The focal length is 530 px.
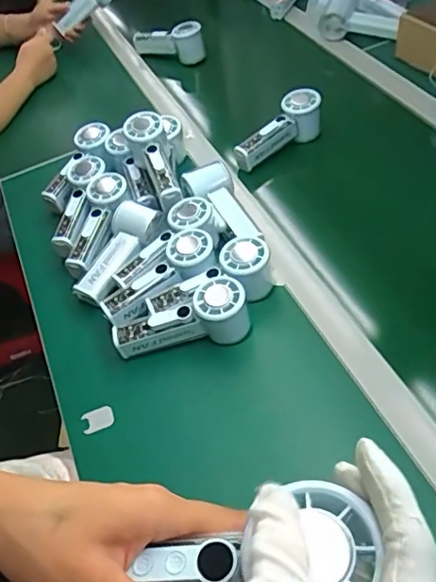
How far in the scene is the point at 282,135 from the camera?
81.5 centimetres

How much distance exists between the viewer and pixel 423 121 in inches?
34.42

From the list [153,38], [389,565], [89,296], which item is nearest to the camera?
[389,565]

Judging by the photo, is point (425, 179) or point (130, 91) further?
point (130, 91)

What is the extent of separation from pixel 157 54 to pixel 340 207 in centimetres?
50.5

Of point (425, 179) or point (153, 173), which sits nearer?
point (153, 173)

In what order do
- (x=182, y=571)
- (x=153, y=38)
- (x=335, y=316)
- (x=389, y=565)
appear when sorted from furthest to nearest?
(x=153, y=38) → (x=335, y=316) → (x=182, y=571) → (x=389, y=565)

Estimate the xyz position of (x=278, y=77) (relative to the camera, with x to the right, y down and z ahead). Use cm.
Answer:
(14.0, -49.3, 125.1)

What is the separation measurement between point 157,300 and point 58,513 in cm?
41.1

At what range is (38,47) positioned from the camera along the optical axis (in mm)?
1060

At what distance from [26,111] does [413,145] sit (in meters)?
0.74

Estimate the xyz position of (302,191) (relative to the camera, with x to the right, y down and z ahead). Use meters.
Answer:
(0.143, -0.169, 0.912)

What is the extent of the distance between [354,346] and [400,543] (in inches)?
24.27

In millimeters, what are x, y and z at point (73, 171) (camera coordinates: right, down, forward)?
(-213, -175, 772)

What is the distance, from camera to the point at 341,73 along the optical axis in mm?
1033

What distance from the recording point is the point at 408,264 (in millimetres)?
869

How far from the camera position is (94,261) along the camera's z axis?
2.260ft

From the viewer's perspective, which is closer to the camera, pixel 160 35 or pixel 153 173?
pixel 153 173

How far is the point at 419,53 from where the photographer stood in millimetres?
927

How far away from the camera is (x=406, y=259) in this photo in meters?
0.87

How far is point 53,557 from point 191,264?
17.18 inches

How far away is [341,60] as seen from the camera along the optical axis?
3.344ft

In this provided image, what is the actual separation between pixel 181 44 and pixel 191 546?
1.01 metres
